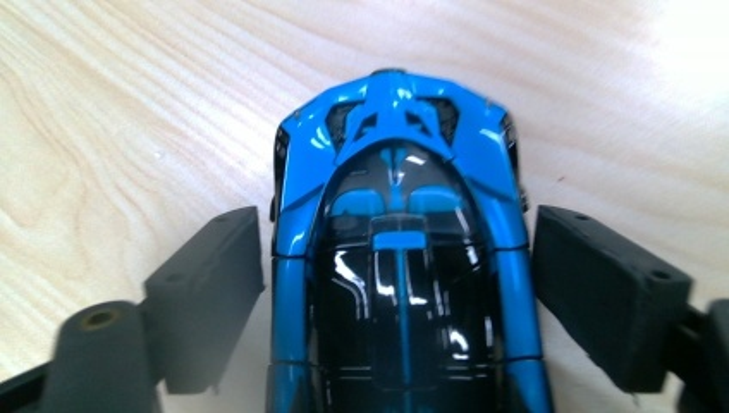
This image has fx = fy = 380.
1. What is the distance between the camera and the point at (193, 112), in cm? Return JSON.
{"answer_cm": 14.2}
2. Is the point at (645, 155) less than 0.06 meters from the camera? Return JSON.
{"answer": false}
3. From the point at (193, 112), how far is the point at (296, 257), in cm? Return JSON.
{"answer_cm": 9.2}
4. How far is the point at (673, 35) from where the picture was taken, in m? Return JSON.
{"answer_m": 0.133}
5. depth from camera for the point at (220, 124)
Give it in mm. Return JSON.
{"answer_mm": 139}
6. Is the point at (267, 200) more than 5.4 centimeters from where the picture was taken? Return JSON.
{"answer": true}
